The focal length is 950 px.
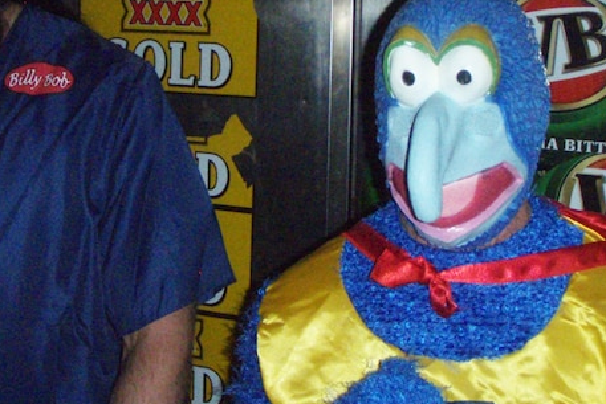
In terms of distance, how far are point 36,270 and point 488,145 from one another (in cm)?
55

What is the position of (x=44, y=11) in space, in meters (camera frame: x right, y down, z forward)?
(-0.35, -0.25, 1.25)

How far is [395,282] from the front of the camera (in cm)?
102

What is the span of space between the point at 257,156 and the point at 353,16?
32cm

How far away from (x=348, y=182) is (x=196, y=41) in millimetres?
399

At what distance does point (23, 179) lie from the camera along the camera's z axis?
1.14 m

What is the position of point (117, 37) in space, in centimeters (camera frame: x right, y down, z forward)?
(-37, -33, 188)

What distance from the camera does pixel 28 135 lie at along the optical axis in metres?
1.15

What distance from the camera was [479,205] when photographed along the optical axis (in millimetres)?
1001

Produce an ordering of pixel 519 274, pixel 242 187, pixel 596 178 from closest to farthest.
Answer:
pixel 519 274 < pixel 596 178 < pixel 242 187

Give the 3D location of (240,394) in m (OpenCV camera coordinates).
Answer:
(-0.07, 0.22, 1.10)

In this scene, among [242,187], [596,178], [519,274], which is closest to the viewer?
[519,274]

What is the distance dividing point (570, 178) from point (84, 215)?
80cm

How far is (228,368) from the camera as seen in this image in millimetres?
1861

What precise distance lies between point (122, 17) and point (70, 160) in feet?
2.63

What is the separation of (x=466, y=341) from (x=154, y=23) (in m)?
1.08

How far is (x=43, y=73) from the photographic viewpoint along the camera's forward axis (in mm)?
1174

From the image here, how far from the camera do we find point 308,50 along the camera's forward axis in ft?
5.66

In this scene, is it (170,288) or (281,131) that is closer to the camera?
(170,288)

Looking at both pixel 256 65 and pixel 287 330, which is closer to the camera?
pixel 287 330

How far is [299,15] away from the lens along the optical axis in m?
1.72

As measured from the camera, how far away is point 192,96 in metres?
1.82

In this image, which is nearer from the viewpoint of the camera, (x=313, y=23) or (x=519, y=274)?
(x=519, y=274)
